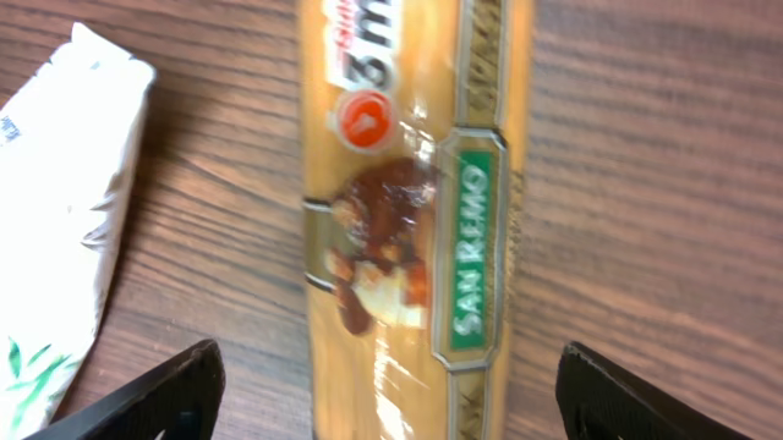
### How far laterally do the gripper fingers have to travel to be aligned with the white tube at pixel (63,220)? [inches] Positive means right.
-4.3

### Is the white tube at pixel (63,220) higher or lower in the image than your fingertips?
higher

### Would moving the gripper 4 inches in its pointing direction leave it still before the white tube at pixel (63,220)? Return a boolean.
false

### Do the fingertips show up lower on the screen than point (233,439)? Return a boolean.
false

